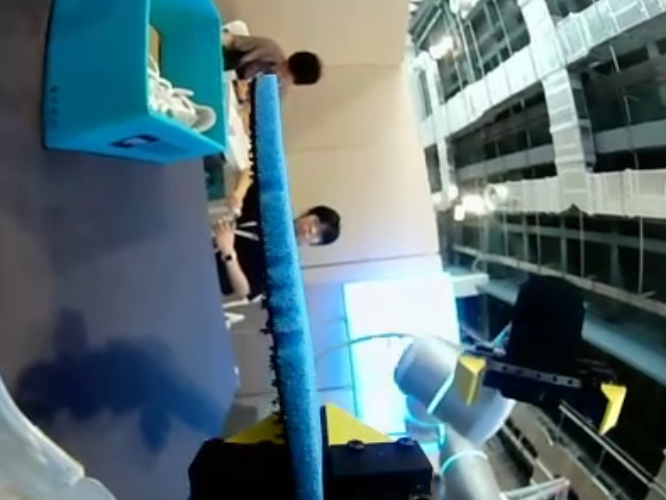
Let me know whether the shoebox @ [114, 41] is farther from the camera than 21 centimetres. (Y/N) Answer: Y
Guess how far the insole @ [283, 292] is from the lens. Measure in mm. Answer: The camera is 72 millimetres from the insole @ [283, 292].
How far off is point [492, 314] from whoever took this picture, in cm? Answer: Maybe 650.4 centimetres.
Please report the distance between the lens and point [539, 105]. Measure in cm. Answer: It's 457.8 centimetres away.
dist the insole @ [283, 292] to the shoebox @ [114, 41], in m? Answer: approx 0.367 metres
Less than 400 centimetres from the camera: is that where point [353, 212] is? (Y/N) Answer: Y
